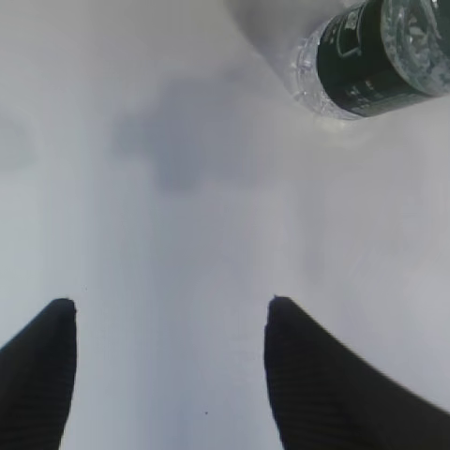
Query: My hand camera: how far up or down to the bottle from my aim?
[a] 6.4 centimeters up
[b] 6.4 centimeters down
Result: [a] 6.4 centimeters up
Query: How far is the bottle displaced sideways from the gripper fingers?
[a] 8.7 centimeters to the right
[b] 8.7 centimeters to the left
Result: [a] 8.7 centimeters to the right
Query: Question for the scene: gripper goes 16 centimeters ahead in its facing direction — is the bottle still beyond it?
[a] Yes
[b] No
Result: [b] No
